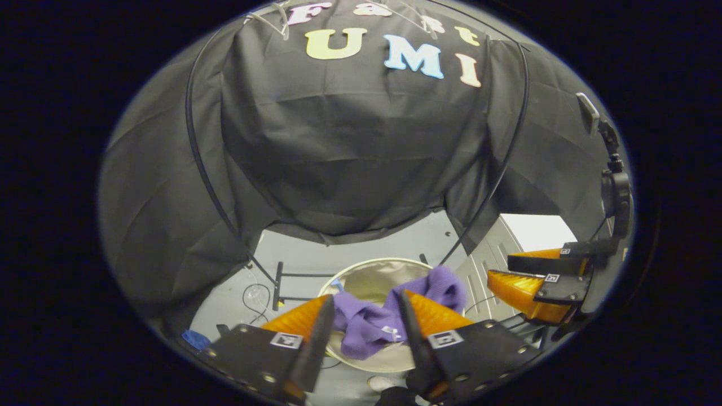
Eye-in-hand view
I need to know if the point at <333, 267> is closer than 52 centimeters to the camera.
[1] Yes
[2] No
2
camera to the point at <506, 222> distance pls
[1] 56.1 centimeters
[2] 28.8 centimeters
1
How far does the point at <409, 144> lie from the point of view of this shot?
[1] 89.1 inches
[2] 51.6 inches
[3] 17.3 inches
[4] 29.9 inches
4
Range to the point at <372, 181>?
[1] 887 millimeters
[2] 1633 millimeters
1
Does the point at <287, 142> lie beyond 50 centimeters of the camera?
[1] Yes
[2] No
1
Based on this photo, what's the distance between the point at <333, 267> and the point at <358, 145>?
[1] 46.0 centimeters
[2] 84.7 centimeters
2
